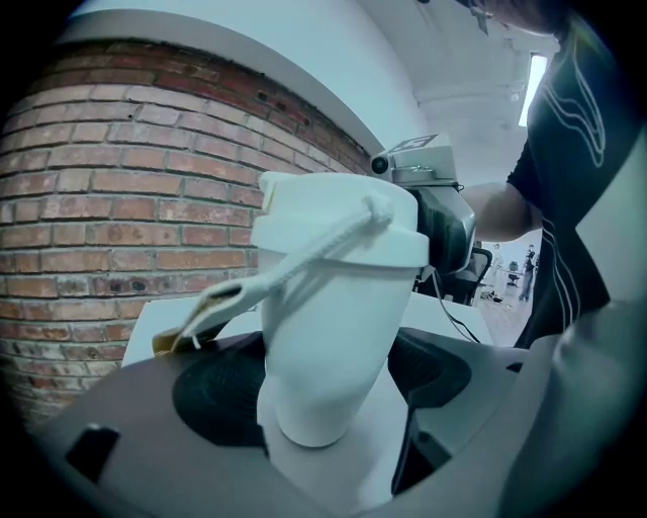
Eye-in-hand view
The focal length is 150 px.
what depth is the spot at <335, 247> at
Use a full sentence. From where the picture was taken, the spot at <335, 247> is about 4.4 cm away.
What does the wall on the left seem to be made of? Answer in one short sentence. The wall on the left seems to be made of bricks.
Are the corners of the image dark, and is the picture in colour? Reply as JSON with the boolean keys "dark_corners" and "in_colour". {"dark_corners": true, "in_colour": true}
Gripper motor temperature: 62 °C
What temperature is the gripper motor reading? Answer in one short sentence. The gripper motor is reading 62 °C.
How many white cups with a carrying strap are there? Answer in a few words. Just one.
